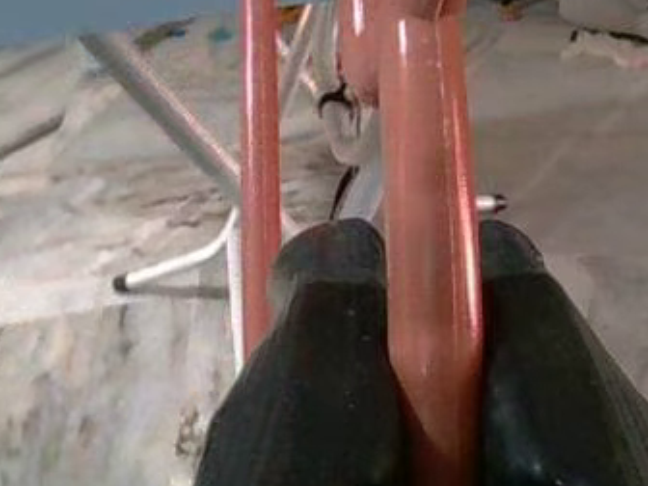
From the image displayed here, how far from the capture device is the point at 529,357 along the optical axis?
64mm

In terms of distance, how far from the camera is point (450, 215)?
0.219 ft

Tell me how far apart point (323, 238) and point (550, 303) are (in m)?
0.026

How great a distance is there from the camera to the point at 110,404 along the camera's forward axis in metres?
1.043

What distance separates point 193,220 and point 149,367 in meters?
0.311

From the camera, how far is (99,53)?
1.628 feet

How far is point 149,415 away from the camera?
1.021 metres

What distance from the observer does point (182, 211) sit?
4.390ft

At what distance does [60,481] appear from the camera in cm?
96.4

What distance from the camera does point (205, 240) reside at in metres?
1.273

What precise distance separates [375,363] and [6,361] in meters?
1.157

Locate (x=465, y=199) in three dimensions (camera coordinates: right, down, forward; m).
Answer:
(0.012, -0.004, 0.068)

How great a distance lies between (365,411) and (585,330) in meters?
0.022

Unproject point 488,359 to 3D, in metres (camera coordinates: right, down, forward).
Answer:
(0.014, 0.010, 0.066)

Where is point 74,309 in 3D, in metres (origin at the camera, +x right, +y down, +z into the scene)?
(-0.368, 0.098, 1.188)

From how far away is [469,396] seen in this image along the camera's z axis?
64mm
